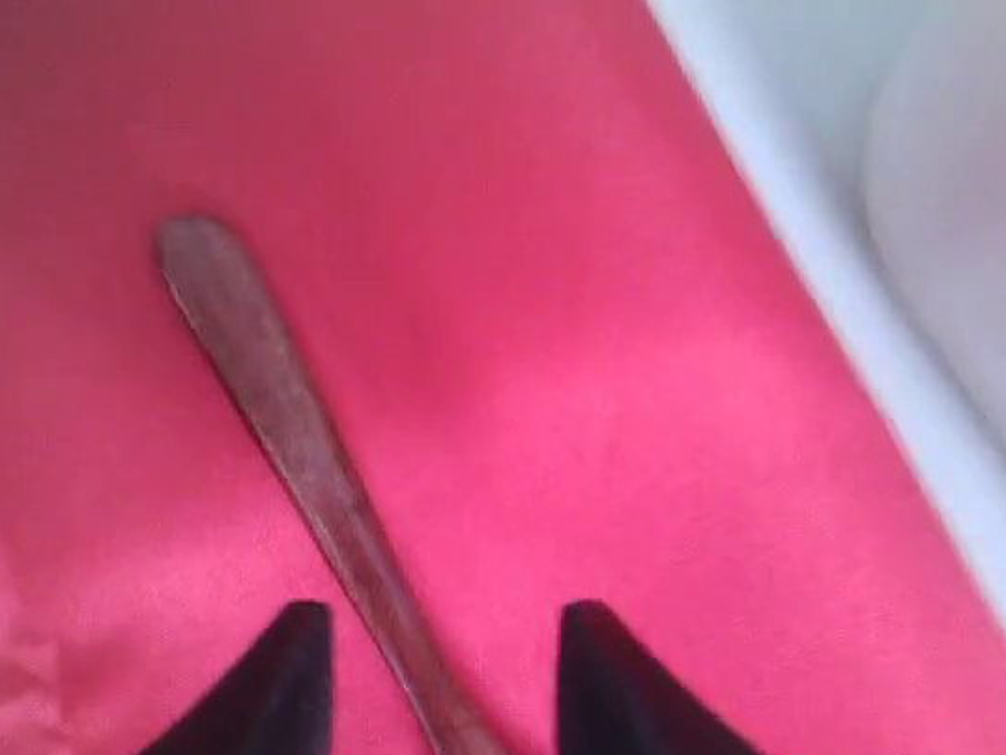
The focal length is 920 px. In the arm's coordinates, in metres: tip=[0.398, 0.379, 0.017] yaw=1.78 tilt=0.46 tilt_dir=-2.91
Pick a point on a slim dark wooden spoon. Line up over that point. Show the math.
Slim dark wooden spoon: at (315, 486)
Spot straight below the gripper: (437, 628)
Error right in the image ≈ -0.020 m
Error up in the image ≈ 0.022 m
Image right, in the arm's axes = (cos(yaw), sin(yaw)) = (cos(1.78), sin(1.78)) = (-0.208, 0.978)
Image up, in the arm's axes = (-sin(yaw), cos(yaw)) = (-0.978, -0.208)
Move = error right × image right + error up × image up = -0.020 × (-0.208, 0.978) + 0.022 × (-0.978, -0.208) = (-0.017, -0.024) m
Goal = tip + move = (0.398, 0.379) + (-0.017, -0.024) = (0.381, 0.355) m
Length of the move = √((-0.017)² + (-0.024)²) = 0.029 m
Lined up already (within 0.02 m)? 0.029 ≥ 0.02, so no
